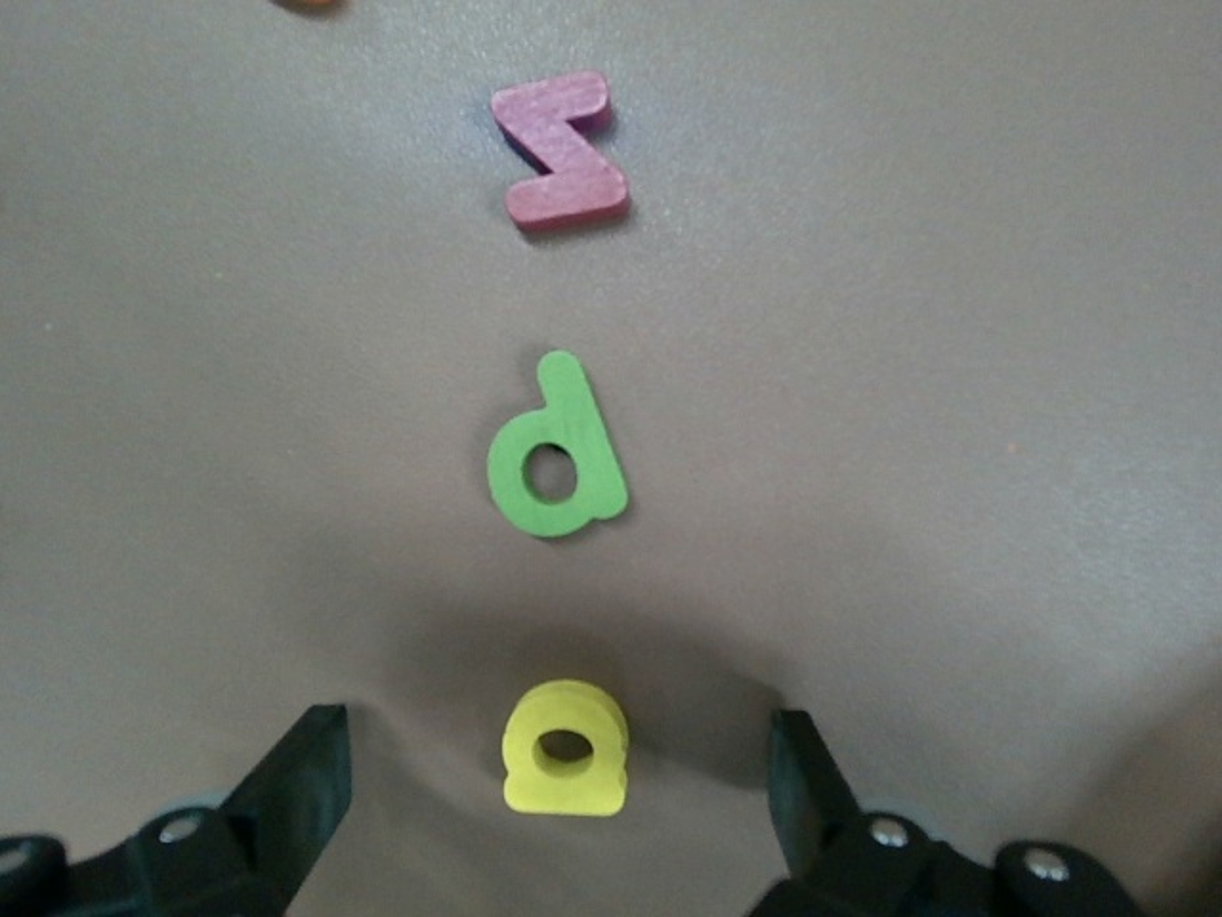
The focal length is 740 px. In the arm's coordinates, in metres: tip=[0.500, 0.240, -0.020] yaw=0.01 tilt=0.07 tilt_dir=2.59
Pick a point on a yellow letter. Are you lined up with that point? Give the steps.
Yellow letter: pixel (566, 747)
Going straight down, the gripper lands at: (567, 730)
Gap right in the picture ≈ 0.001 m
Gap up in the picture ≈ 0.002 m
Picture right, in the arm's axes = (cos(yaw), sin(yaw)) = (cos(0.01), sin(0.01)) = (1.000, 0.010)
Picture up, in the arm's axes = (-sin(yaw), cos(yaw)) = (-0.010, 1.000)
Move = gap right × picture right + gap up × picture up = 0.001 × (1.000, 0.010) + 0.002 × (-0.010, 1.000) = (0.001, 0.002) m
Goal = tip + move = (0.500, 0.240) + (0.001, 0.002) = (0.501, 0.242) m
Distance to move = √(0.001² + 0.002²) = 0.002 m
Lined up (within 0.02 m)? 0.002 < 0.02, so yes
